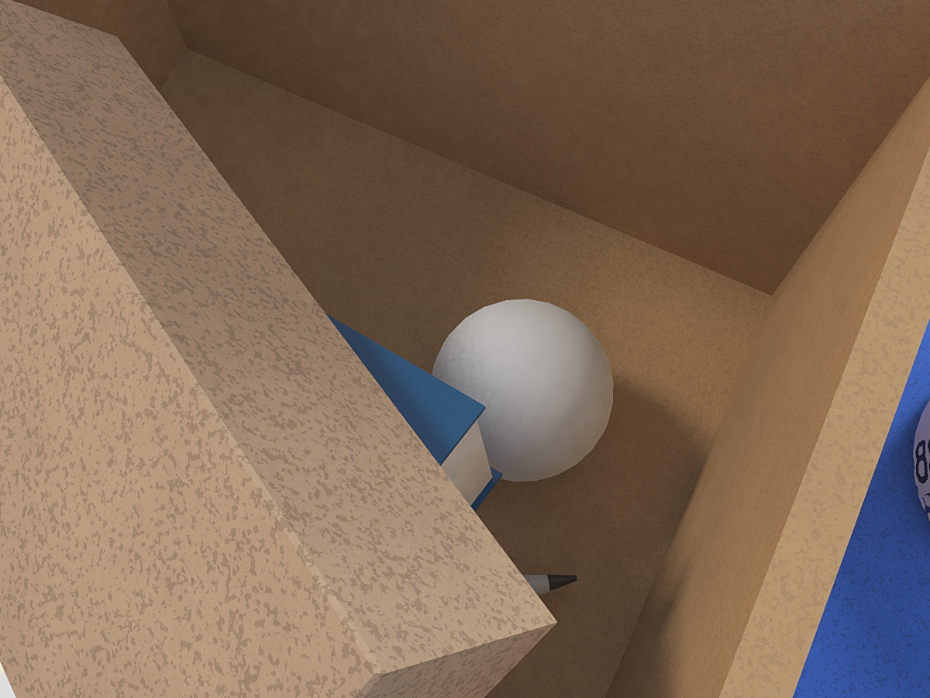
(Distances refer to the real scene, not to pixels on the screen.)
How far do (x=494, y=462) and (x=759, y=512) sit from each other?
0.115 m

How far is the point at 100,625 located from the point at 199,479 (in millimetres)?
37

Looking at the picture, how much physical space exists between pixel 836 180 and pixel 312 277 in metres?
0.179

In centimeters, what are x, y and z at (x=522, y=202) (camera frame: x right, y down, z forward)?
(2.1, -5.3, 38.7)

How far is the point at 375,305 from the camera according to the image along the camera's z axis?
1.229ft

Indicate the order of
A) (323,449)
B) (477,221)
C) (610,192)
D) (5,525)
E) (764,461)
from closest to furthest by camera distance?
(323,449) → (5,525) → (764,461) → (610,192) → (477,221)

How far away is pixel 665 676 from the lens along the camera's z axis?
0.236 m

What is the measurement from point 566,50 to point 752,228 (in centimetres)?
8.8

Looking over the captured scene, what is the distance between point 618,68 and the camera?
295mm

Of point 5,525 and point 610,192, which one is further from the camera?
point 610,192

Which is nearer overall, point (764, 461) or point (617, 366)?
point (764, 461)

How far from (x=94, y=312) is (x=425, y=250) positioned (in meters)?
0.196

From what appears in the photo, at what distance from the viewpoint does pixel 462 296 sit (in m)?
0.375

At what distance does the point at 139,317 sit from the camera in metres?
0.187

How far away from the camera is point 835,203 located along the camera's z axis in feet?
1.005

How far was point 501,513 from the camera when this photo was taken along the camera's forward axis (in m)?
0.351

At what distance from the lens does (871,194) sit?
0.251 meters

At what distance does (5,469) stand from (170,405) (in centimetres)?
5.1

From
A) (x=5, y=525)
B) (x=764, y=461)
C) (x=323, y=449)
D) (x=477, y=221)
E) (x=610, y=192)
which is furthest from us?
(x=477, y=221)

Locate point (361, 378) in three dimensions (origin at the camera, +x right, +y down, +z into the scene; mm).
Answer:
(-21, 6, 215)

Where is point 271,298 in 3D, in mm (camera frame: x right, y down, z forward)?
(-40, -10, 217)

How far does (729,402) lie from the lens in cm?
35.5
